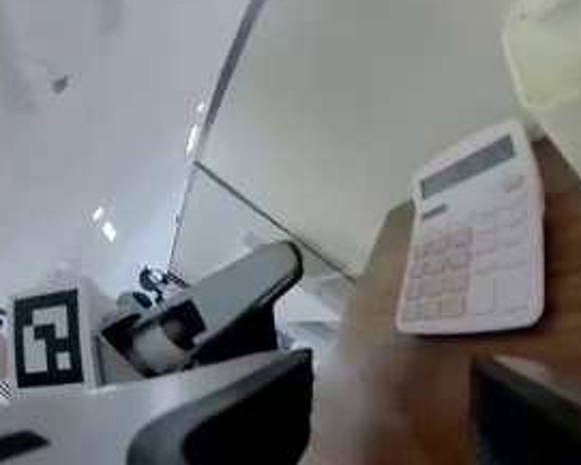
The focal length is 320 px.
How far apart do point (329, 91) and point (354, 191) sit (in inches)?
5.81

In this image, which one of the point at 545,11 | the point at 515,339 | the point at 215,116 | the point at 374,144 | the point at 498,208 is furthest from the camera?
the point at 215,116

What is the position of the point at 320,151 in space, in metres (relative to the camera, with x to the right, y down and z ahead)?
(0.033, -0.097, 0.379)

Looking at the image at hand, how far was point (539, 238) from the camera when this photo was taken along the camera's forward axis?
0.15m

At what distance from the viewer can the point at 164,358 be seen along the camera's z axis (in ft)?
0.61

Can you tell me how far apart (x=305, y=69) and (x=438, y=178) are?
165mm

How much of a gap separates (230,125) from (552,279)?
0.42 meters

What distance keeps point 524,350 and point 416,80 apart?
0.705 ft

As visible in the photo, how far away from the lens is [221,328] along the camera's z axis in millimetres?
190

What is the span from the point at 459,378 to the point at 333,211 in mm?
328

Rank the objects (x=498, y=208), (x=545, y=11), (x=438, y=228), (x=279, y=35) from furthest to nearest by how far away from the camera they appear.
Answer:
1. (x=279, y=35)
2. (x=438, y=228)
3. (x=498, y=208)
4. (x=545, y=11)

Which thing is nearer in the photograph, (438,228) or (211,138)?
(438,228)

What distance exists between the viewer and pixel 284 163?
44.5 centimetres

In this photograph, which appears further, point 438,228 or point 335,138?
point 335,138

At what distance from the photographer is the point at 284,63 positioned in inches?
11.83

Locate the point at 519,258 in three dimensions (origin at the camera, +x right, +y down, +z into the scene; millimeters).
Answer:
(129, 19, 155)

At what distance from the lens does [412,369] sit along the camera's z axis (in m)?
0.21

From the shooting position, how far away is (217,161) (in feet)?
1.83

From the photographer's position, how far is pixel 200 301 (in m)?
0.19

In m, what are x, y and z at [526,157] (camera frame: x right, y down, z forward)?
(0.153, -0.048, 0.171)

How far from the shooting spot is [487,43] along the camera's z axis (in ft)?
0.56

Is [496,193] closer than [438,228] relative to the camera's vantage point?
Yes

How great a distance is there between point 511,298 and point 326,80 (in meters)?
0.25
